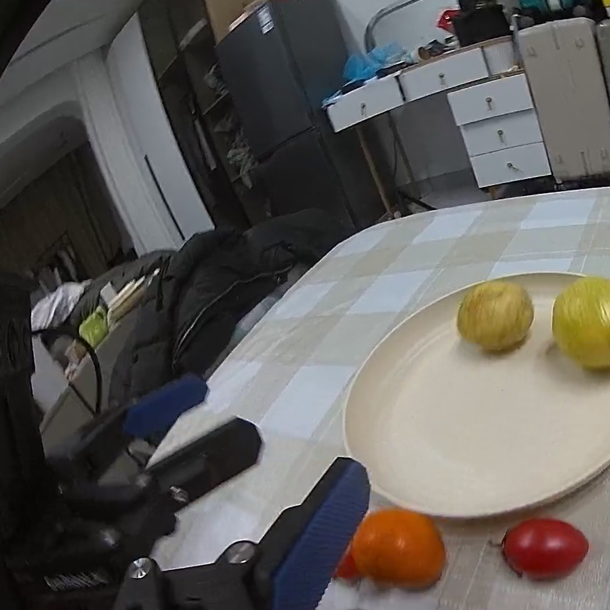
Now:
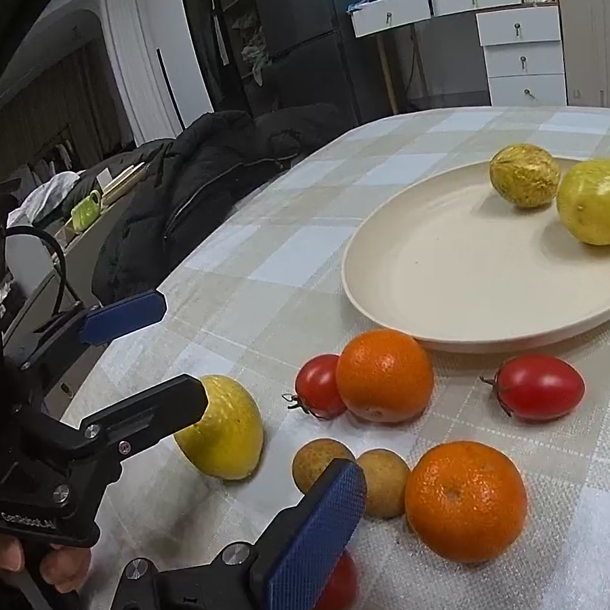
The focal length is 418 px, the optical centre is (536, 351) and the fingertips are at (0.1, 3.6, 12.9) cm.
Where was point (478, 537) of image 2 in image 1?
out of view
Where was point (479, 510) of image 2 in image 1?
out of view
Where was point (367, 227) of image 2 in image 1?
[362, 378]
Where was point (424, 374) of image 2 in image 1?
[435, 549]
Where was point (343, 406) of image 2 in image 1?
[366, 575]
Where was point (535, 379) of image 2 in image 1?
[540, 543]
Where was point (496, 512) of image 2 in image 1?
out of view
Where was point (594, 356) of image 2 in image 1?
[597, 501]
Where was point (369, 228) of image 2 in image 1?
[363, 379]
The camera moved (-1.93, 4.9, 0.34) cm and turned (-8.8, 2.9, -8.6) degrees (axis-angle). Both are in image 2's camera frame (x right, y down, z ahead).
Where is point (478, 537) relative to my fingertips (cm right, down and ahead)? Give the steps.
In image 1: out of view, so can't triangulate
Depth ≈ 13.2 cm
Right of the camera ≈ -2.0 cm
Down from the camera ≈ 6.3 cm
Offset = (right, down, depth) − fingertips = (-2.0, 6.3, 13.2) − (0.1, 3.6, 12.9) = (-2.1, 2.7, 0.3) cm
Between the fingers? no
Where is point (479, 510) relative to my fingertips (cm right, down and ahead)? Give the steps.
In image 1: out of view, so can't triangulate
Depth ≈ 13.3 cm
Right of the camera ≈ -1.9 cm
Down from the camera ≈ 5.4 cm
Offset = (right, down, depth) − fingertips = (-1.9, 5.4, 13.3) − (0.1, 3.6, 12.9) = (-2.0, 1.8, 0.4) cm
Between the fingers? maybe
